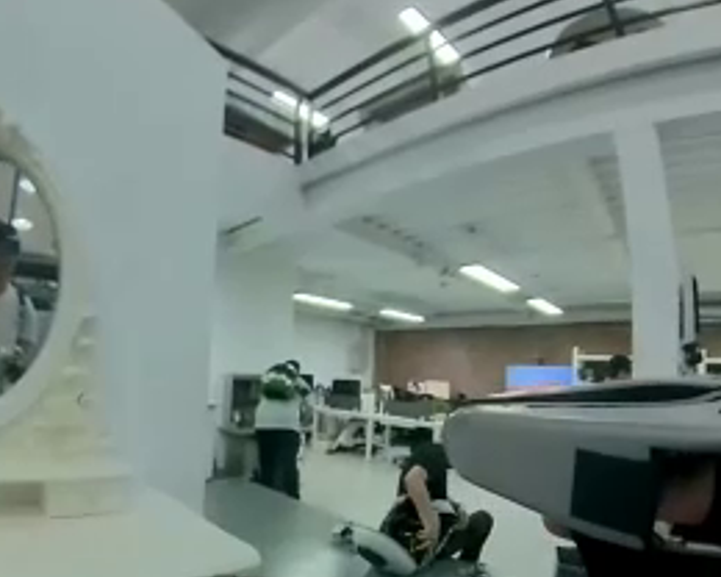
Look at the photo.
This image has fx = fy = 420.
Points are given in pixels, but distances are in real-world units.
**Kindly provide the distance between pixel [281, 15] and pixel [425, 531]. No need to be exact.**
5.0 m.

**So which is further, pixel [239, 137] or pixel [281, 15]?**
Pixel [281, 15].

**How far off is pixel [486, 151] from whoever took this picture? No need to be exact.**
2.6 m.

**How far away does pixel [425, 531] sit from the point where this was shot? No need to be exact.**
2.2 m.

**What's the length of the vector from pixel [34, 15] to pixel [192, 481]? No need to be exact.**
1.3 m.

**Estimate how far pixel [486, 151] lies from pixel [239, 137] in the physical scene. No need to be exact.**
1.9 m.

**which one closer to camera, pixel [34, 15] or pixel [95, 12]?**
Pixel [34, 15].

